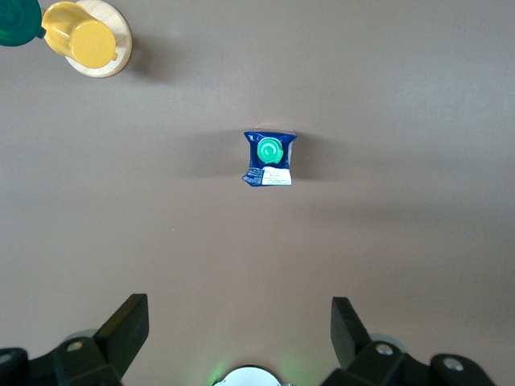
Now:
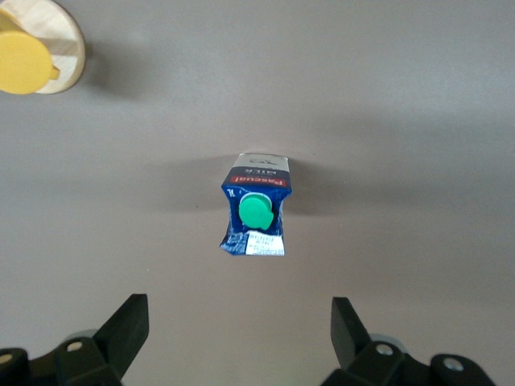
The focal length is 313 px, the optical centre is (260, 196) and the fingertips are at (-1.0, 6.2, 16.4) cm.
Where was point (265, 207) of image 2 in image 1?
[277, 147]
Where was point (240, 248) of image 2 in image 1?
[257, 180]
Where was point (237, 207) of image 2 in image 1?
[256, 148]
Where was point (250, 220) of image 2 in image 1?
[266, 156]
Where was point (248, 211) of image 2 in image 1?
[264, 150]
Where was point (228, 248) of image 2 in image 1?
[249, 180]
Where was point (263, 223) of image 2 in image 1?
[275, 158]
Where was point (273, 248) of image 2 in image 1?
[282, 179]
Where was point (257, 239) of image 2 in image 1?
[270, 173]
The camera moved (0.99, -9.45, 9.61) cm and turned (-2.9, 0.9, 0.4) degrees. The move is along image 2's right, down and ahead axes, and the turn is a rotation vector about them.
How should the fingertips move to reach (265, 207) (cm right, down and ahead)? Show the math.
In image 1: (277, 147)
Lens distortion: small
With the camera's turn undone = (277, 147) rotated by (2.9, -0.9, -0.4) degrees = (272, 131)
Parallax in y = 131 − 207 = -76 px
Pixels from centre = 131 − 196 = -65 px
Depth = (focal length × move down − pixels from centre × move ahead) ÷ parallax = (313 × (-9.45) − (-65) × 9.61) ÷ (-76) = (-2957.85 − (-624.65)) ÷ (-76) = -2333.2 ÷ (-76) = 30.7 cm
Right of the camera = (x − centre x) × depth ÷ focal length = (265 − 260) × 30.7 ÷ 313 = 0.5 cm
Down from the camera = (y − centre y) × depth ÷ focal length = (207 − 196) × 30.7 ÷ 313 = 1.1 cm
Offset = (right, down, depth) − fingertips = (0.5, 1.1, 30.7) − (-1.0, 6.2, 16.4) = (1.5, -5.1, 14.3) cm
Between the fingers? no
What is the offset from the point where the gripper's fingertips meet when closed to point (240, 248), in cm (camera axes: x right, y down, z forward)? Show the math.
In image 1: (257, 180)
Lens distortion: small
With the camera's turn undone = (257, 180) rotated by (2.9, -0.9, -0.4) degrees = (252, 164)
Parallax in y = 164 − 248 = -84 px
Pixels from centre = 164 − 196 = -32 px
Depth = (focal length × move down − pixels from centre × move ahead) ÷ parallax = (313 × (-9.45) − (-32) × 9.61) ÷ (-84) = (-2957.85 − (-307.52)) ÷ (-84) = -2650.33 ÷ (-84) = 31.6 cm
Right of the camera = (x − centre x) × depth ÷ focal length = (240 − 260) × 31.6 ÷ 313 = -2.0 cm
Down from the camera = (y − centre y) × depth ÷ focal length = (248 − 196) × 31.6 ÷ 313 = 5.2 cm
Offset = (right, down, depth) − fingertips = (-2.0, 5.2, 31.6) − (-1.0, 6.2, 16.4) = (-1.0, -1.0, 15.2) cm
Between the fingers? no
